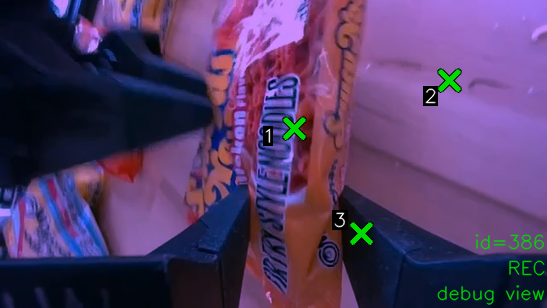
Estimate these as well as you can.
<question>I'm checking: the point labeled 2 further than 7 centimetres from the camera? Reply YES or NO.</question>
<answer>YES.</answer>
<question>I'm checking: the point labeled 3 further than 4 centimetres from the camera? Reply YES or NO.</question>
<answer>YES.</answer>
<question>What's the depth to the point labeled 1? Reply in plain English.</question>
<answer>The point labeled 1 has a depth from the camera of 8.1 centimetres.</answer>
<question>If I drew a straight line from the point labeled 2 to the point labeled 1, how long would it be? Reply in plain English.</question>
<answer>Straight-line distance, the point labeled 2 to the point labeled 1: 8.0 centimetres.</answer>
